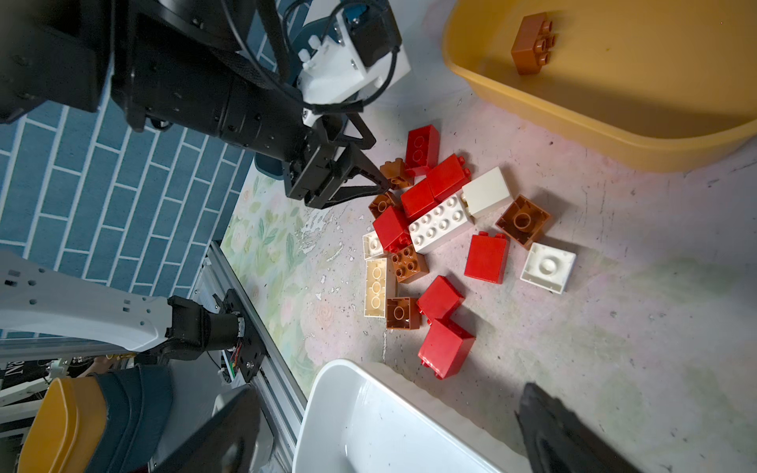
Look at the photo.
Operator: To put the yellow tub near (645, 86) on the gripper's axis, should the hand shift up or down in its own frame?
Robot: up
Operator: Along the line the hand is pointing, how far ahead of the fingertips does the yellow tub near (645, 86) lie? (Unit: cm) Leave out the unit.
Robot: 17.9
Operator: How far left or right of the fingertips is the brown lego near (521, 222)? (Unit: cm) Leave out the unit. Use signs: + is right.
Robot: +12.3
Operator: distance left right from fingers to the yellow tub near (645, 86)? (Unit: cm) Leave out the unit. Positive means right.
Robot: +20.6
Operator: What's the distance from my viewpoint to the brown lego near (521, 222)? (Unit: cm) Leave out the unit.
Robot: 23.7
